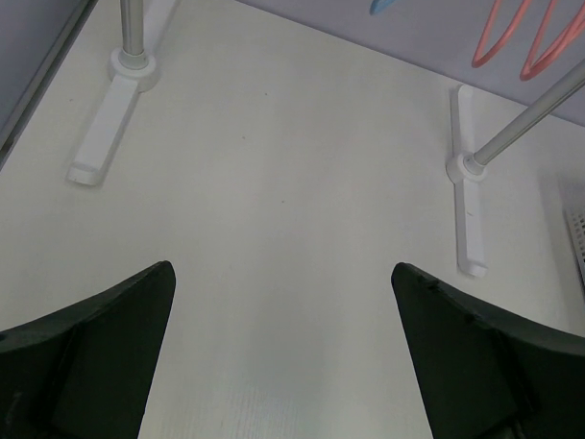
<question>please estimate depth for the spot at column 304, row 431
Roughly is fine.</question>
<answer>377 mm</answer>
<question>Is the spot at column 257, row 369 more remote from the camera than the spot at column 374, row 142?</question>
<answer>no</answer>
<question>Compute the depth of the spot at column 47, row 411 in camera coordinates. Roughly is fine.</question>
<answer>72 mm</answer>
<question>Give me the depth of the spot at column 31, row 38. Roughly is fine.</question>
<answer>472 mm</answer>
<question>Need to know the nearer one: the spot at column 99, row 383 or the spot at column 238, row 437.</question>
<answer>the spot at column 99, row 383</answer>
<question>Let me check the distance from the spot at column 47, row 411 to the spot at column 257, row 369. Roughly is fine.</question>
<answer>339 mm</answer>
